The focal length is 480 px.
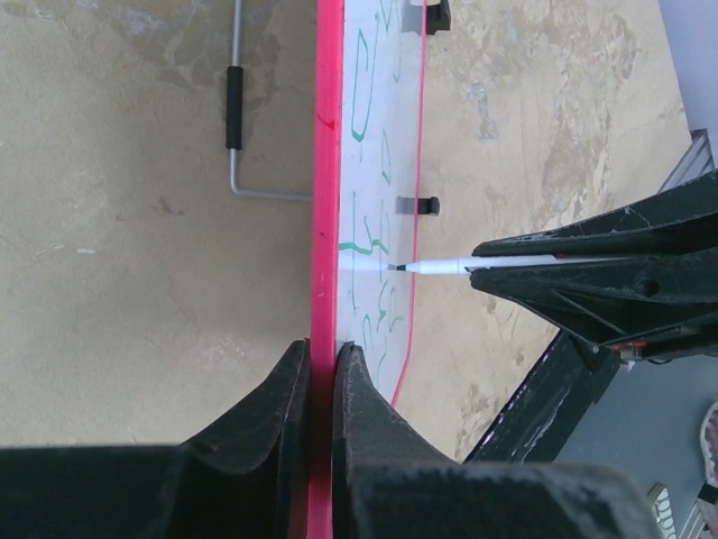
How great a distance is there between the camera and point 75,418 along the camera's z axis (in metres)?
0.28

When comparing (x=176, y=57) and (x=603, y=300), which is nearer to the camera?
(x=603, y=300)

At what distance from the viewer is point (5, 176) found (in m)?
0.25

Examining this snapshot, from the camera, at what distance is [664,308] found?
22.1 centimetres

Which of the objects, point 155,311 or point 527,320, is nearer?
point 155,311

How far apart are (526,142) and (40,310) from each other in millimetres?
441

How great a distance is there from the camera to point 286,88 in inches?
13.35

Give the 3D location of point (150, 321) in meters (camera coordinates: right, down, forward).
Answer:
(-0.132, 0.033, 0.303)

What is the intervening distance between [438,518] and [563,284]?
0.714ft

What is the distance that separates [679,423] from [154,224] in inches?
31.88

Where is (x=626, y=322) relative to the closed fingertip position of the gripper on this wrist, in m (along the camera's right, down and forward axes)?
(0.143, 0.001, 0.092)

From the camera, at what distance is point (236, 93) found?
315 mm

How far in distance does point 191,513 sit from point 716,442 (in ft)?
3.33

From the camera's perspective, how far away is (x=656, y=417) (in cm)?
69.7

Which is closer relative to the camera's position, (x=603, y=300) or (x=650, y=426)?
(x=603, y=300)

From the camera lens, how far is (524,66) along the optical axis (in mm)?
477

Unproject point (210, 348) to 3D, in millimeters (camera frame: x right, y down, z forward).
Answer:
(-102, 54, 326)

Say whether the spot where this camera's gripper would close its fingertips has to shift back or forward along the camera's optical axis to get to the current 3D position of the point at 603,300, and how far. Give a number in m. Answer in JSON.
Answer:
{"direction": "forward", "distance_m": 0.092}

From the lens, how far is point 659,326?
226 mm

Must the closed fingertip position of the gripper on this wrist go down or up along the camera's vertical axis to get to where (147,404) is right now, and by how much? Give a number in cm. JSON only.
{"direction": "down", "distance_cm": 6.1}

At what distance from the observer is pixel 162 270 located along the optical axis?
30.4 cm

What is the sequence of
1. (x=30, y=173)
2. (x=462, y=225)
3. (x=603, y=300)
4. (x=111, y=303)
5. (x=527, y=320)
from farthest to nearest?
(x=527, y=320), (x=462, y=225), (x=111, y=303), (x=30, y=173), (x=603, y=300)

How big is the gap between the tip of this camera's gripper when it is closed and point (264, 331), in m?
0.21

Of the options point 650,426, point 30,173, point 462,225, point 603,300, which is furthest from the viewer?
point 650,426

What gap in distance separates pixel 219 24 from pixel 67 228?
16.0cm

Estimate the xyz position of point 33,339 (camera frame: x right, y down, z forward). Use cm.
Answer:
(-18.5, 4.0, 26.8)

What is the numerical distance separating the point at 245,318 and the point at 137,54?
0.18m
